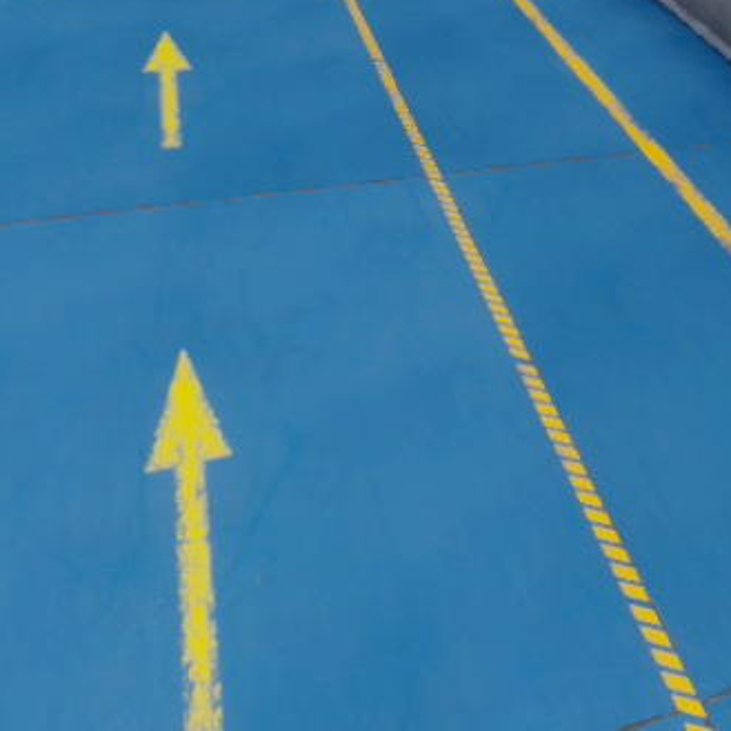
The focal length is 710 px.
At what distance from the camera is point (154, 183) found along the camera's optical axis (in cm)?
555

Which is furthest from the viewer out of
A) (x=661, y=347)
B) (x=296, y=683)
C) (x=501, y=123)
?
(x=501, y=123)

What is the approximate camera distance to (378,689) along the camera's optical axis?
3307 millimetres

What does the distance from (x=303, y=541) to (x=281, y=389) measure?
3.09 feet

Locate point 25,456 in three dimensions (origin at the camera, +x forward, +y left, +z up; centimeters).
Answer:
(407, 173, -44)

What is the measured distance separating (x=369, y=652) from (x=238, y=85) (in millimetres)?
5093

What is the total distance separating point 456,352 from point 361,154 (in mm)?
2241

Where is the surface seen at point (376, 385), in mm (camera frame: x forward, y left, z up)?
(4323, -90, -97)

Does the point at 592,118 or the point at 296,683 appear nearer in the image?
the point at 296,683

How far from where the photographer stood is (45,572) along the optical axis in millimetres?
3681

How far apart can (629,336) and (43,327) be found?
3.69 metres

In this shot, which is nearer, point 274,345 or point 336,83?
point 274,345

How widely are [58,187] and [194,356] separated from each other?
206cm

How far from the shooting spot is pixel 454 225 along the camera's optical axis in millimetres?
5248

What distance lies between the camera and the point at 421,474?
3948mm

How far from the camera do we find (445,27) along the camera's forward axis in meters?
7.37

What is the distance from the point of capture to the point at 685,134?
6.09 meters

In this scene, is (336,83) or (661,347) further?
(336,83)

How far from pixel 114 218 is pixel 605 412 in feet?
12.0

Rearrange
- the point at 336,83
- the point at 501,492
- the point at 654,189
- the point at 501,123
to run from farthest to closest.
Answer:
the point at 336,83, the point at 501,123, the point at 654,189, the point at 501,492

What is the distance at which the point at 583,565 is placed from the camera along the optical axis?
142 inches

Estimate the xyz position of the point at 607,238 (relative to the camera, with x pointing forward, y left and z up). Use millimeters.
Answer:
(5156, -1857, 971)

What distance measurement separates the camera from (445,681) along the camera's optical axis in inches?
131
